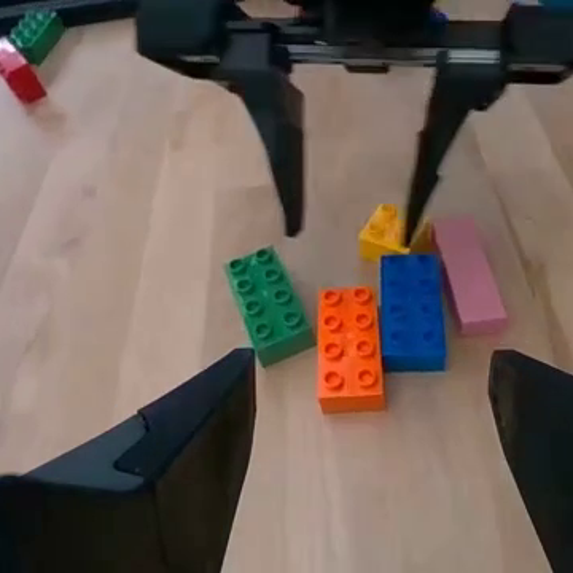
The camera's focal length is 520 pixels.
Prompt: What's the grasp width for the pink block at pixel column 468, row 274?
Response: 2.6 centimetres

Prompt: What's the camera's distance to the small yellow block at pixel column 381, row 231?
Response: 30.1 centimetres

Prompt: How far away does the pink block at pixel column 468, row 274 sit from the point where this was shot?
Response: 28.5 centimetres

